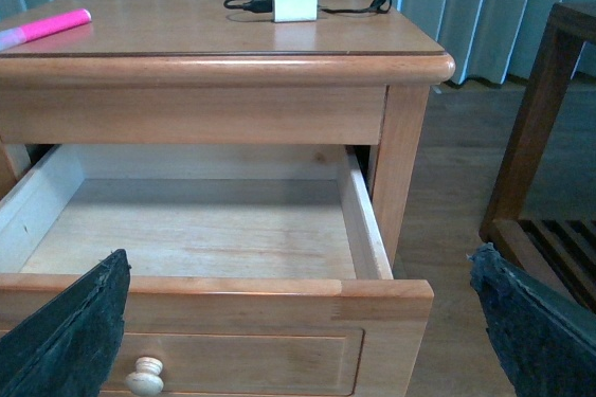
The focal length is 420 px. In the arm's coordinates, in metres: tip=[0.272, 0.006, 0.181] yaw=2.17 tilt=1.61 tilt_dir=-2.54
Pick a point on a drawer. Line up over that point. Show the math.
Drawer: pixel (238, 350)
Where the gripper would land: below the image
Offset right in the image ≈ -0.029 m
Offset up in the image ≈ 0.115 m
Image right, in the arm's axes = (cos(yaw), sin(yaw)) = (cos(2.17), sin(2.17)) = (-0.564, 0.826)
Image up, in the arm's axes = (-sin(yaw), cos(yaw)) = (-0.826, -0.564)
Move = offset right × image right + offset up × image up = -0.029 × (-0.564, 0.826) + 0.115 × (-0.826, -0.564) = (-0.079, -0.089) m
New position = tip + move = (0.272, 0.006) + (-0.079, -0.089) = (0.193, -0.083) m
Distance to move = √((-0.079)² + (-0.089)²) = 0.119 m
Lined up to begin with (within 0.02 m)? 0.119 ≥ 0.02, so no
